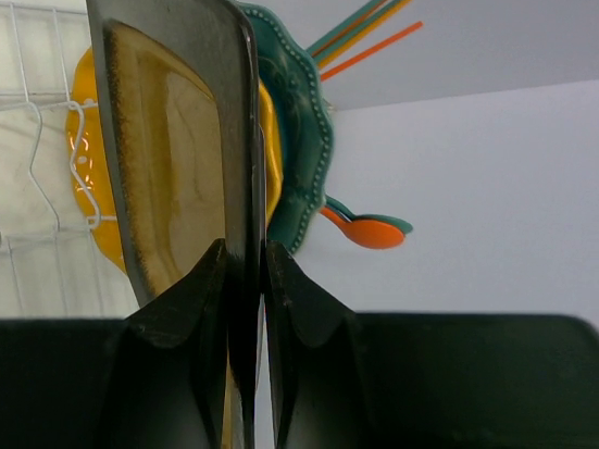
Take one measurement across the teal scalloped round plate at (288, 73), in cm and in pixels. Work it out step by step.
Actual size ~ 12.5 cm
Opposite edges: (278, 19), (306, 229)
Size in the image = sqrt((306 - 278)**2 + (229 - 19)**2) = 212 px
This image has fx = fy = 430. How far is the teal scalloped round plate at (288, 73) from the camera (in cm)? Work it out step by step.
Depth = focal length * actual size / size in the image = 430 * 12.5 / 212 = 25.4 cm
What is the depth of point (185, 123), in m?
0.162
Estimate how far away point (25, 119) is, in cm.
32.2
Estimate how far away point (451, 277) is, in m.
0.419
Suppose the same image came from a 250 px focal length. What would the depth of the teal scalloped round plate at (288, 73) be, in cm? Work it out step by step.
Depth = focal length * actual size / size in the image = 250 * 12.5 / 212 = 14.7 cm
